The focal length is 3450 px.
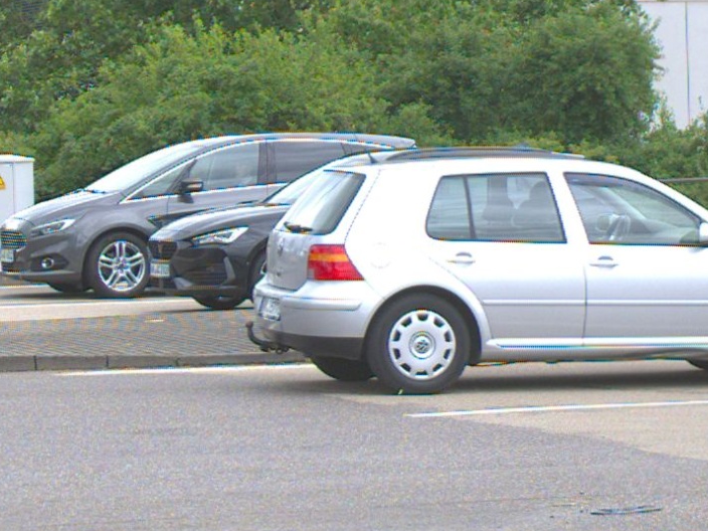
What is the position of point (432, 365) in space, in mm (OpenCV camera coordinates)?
(476, 599, 20931)

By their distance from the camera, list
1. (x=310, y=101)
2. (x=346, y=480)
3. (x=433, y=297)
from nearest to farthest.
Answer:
(x=346, y=480), (x=433, y=297), (x=310, y=101)

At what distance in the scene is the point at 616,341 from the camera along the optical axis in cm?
2111

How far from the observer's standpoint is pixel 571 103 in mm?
53702

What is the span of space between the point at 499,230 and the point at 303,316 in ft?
4.72

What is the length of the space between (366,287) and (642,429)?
8.56 ft

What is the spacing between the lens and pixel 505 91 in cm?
5373

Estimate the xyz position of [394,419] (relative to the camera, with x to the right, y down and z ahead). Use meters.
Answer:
(0.23, 0.86, 19.50)

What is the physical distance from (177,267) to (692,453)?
14338 mm

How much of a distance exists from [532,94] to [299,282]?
111 feet

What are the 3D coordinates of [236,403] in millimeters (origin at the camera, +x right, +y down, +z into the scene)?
(-702, 821, 20619)

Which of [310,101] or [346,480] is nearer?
[346,480]

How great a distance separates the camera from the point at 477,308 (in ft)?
68.5

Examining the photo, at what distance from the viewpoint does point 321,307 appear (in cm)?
2067

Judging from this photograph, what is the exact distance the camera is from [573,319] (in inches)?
827

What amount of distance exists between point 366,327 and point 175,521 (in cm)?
630

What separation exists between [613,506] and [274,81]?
36900 millimetres

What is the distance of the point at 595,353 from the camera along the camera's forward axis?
2106 cm

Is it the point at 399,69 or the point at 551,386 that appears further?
the point at 399,69

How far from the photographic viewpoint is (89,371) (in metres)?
23.6

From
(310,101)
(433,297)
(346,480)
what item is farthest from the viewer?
(310,101)

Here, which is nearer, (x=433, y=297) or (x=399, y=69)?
(x=433, y=297)

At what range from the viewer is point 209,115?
5061 cm
